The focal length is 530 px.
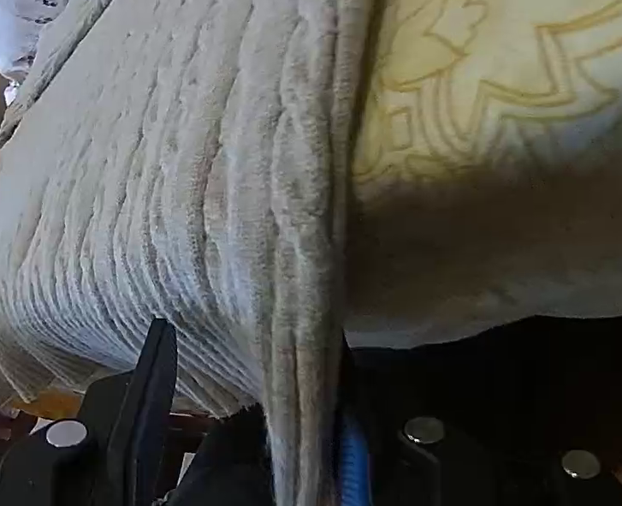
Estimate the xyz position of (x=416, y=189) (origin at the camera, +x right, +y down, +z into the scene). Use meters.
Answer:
(0.017, -0.010, 0.081)

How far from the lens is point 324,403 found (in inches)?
3.70

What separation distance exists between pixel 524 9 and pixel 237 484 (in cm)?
37.0

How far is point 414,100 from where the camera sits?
8.0 cm

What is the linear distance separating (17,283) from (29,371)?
0.248 ft

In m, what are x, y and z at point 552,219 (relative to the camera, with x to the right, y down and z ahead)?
(0.038, -0.004, 0.076)

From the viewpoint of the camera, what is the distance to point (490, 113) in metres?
0.070

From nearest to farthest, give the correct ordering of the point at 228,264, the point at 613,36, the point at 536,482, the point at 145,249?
the point at 613,36 < the point at 536,482 < the point at 228,264 < the point at 145,249

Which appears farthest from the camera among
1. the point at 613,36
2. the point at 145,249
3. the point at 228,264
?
the point at 145,249

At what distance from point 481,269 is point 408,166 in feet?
0.084

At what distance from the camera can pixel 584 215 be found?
0.237 ft

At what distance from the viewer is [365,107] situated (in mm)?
88

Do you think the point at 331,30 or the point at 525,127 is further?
the point at 331,30

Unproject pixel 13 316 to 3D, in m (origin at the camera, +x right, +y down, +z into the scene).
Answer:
(-0.158, 0.038, 0.250)

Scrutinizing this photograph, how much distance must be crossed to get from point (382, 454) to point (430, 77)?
0.061 m

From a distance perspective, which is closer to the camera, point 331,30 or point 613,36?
point 613,36

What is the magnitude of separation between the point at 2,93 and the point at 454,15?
1182mm

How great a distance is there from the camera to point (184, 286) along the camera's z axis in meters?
0.122

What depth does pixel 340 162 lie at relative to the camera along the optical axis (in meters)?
0.090

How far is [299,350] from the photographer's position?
0.308 ft

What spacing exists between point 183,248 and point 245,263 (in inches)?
0.92

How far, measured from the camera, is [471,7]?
0.245 feet

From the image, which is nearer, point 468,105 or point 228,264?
point 468,105
